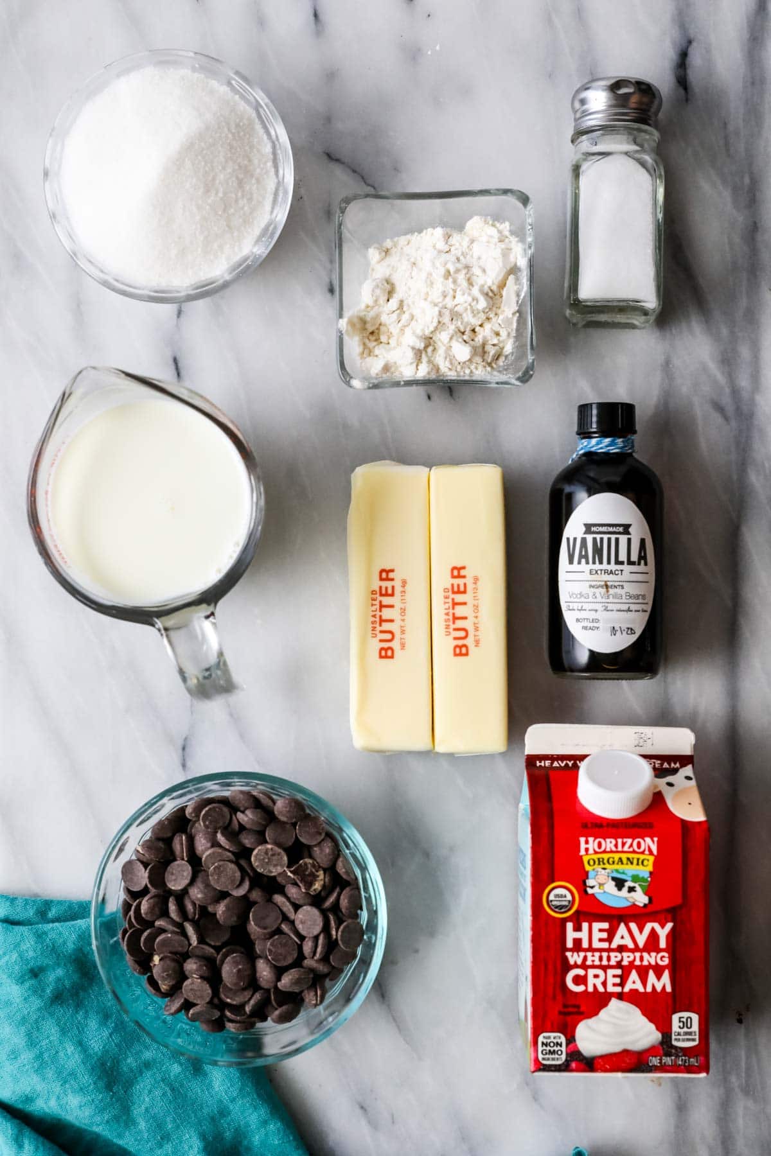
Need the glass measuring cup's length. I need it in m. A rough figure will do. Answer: 0.14 m.
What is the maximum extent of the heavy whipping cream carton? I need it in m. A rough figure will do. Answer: 0.14 m.
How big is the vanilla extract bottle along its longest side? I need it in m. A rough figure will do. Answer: 0.11 m.
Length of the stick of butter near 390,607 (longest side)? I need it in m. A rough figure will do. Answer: 0.12 m.
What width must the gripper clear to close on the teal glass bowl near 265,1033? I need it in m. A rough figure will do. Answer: 0.12 m.
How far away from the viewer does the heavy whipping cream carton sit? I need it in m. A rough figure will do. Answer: 0.56 m.
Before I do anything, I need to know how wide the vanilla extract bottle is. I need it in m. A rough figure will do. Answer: 0.05 m.
